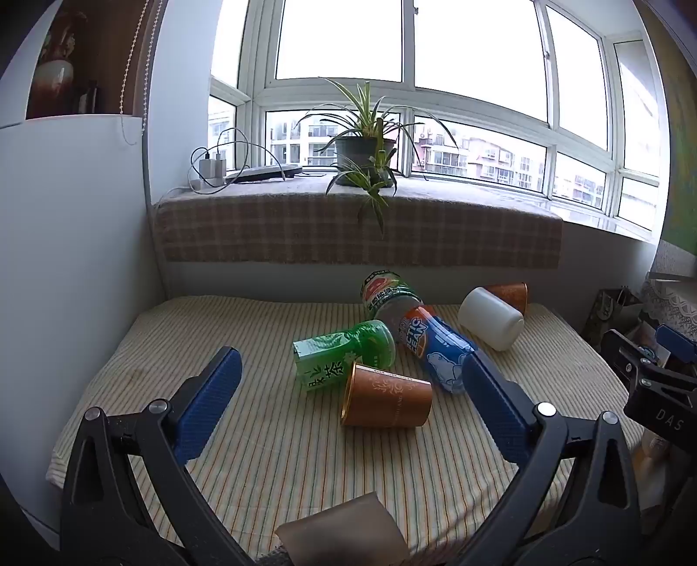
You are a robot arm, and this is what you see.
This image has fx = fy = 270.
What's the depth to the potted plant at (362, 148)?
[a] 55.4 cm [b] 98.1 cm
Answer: [a] 55.4 cm
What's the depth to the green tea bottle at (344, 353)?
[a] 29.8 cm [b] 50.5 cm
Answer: [a] 29.8 cm
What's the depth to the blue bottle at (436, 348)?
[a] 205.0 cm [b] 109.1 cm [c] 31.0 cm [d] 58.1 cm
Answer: [c] 31.0 cm
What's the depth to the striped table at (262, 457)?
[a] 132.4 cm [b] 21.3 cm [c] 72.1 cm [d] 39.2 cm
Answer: [b] 21.3 cm
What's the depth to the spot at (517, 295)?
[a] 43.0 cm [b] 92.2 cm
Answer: [a] 43.0 cm
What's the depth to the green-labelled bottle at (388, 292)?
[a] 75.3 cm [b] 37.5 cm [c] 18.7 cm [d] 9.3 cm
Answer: [b] 37.5 cm
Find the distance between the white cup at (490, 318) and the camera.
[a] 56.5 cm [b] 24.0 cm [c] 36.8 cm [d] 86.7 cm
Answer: [c] 36.8 cm
